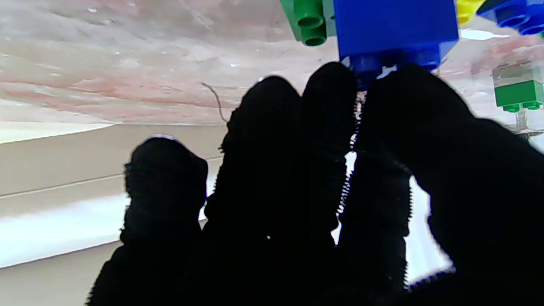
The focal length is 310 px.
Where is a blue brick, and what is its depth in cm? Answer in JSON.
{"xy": [396, 23], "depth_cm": 9.0}
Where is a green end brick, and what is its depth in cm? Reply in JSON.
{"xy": [518, 96], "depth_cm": 29.3}
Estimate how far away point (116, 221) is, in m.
0.357
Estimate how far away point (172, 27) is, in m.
0.147
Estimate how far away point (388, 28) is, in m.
0.090
